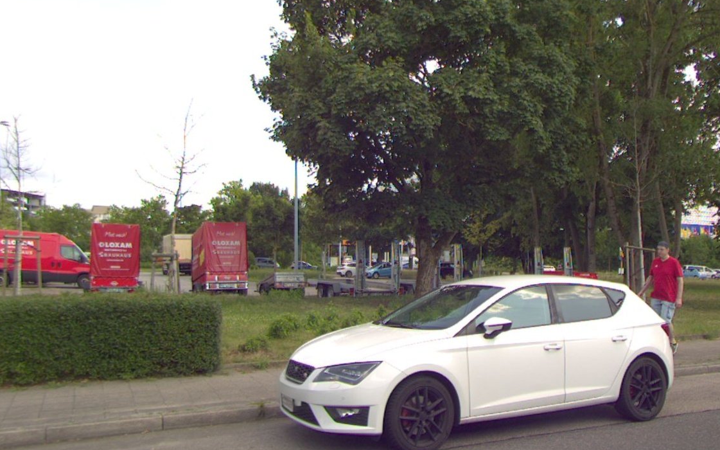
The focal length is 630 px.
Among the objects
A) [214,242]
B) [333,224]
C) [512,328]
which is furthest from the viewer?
[333,224]

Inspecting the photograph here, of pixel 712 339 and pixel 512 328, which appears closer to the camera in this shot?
pixel 512 328

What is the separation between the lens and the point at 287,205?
142 feet

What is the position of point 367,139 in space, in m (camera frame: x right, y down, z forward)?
(0.22, -2.26, 17.66)

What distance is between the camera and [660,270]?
10.6 metres

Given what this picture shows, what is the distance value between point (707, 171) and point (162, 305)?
1924 cm

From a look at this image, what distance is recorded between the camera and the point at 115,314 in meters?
8.02

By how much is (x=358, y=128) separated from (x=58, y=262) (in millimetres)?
20745

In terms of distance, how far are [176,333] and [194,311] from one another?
0.35m

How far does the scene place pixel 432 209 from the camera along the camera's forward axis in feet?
59.3

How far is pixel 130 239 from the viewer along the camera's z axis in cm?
1997

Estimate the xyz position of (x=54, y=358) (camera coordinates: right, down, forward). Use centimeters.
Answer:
(-369, 155, 781)

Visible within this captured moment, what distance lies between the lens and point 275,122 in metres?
20.8

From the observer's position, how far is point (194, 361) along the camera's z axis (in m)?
8.34

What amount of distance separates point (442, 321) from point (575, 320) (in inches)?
57.8

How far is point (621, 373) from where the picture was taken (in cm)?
611

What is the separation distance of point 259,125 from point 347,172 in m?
3.48

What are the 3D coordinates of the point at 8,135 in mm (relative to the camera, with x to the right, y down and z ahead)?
(-7989, -1938, 14920)

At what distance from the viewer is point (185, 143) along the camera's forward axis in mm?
11779

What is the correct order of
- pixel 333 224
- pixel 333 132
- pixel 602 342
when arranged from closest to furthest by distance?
pixel 602 342
pixel 333 132
pixel 333 224

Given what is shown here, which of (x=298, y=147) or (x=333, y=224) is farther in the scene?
(x=333, y=224)

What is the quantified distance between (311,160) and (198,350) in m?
11.4

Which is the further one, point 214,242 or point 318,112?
point 214,242
